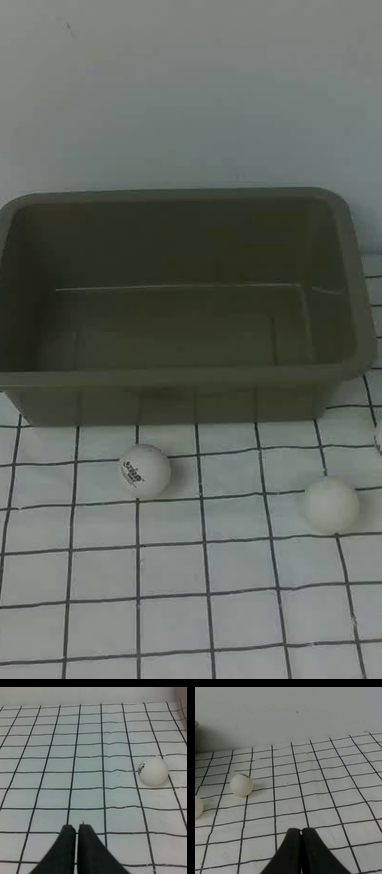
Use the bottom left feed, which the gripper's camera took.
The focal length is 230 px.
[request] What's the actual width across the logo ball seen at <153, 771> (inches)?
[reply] 1.6 in
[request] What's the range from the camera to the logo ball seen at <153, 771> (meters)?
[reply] 0.315 m
